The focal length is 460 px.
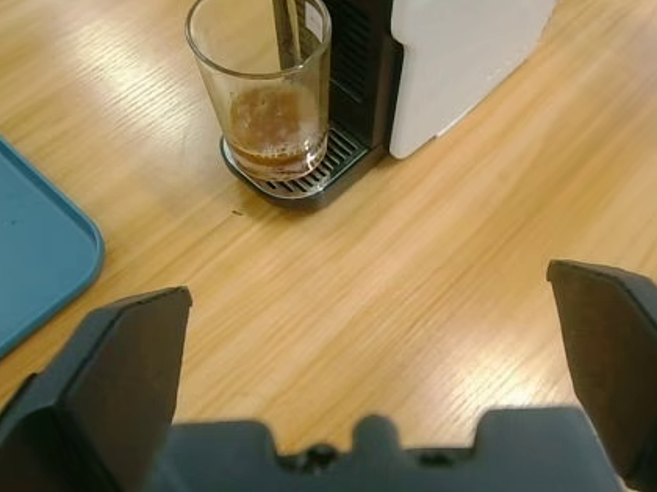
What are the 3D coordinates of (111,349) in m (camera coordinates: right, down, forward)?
(-0.040, 0.019, 0.087)

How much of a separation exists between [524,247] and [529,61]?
184 mm

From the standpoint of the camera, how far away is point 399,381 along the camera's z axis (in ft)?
0.894

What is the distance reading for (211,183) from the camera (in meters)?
0.344

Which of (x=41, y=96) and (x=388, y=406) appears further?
(x=41, y=96)

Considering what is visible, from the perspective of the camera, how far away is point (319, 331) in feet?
0.947

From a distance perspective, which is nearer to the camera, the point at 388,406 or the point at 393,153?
the point at 388,406

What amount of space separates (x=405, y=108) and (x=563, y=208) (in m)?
0.141

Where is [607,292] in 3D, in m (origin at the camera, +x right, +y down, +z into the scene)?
(0.057, 0.009, 0.090)

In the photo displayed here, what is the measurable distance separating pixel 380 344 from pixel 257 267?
96mm

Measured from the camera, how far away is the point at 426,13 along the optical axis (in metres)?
0.253

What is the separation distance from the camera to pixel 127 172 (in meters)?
0.348

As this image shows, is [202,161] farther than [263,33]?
Yes

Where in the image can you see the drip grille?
(305, 175)

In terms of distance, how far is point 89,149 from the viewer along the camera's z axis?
0.357 m

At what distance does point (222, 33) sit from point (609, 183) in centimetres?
28.6

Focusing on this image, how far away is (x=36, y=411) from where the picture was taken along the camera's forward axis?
7.1 centimetres

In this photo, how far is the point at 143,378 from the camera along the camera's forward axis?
95 millimetres
